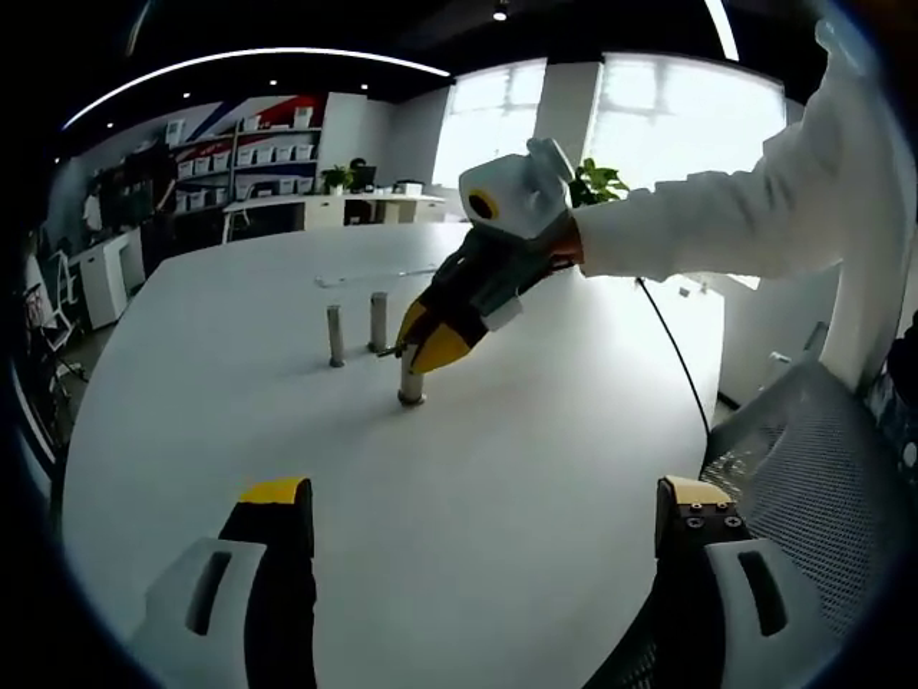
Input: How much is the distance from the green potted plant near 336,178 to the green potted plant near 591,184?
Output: 300.6 centimeters.
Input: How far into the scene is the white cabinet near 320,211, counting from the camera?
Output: 241.0 centimeters.
